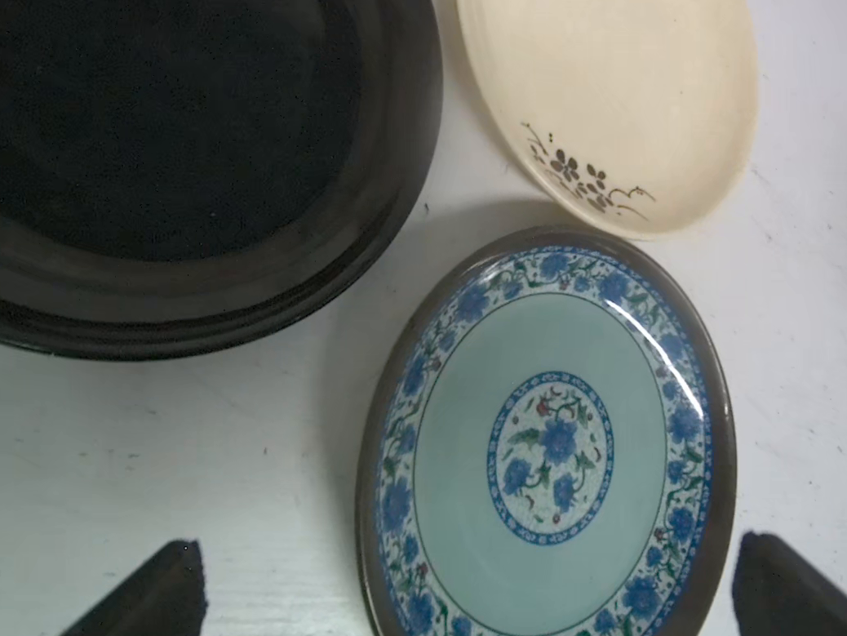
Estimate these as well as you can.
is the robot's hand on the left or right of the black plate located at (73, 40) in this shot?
right
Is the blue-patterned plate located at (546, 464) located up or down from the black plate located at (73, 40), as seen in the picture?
down
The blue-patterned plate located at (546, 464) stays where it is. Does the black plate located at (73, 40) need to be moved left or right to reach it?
right
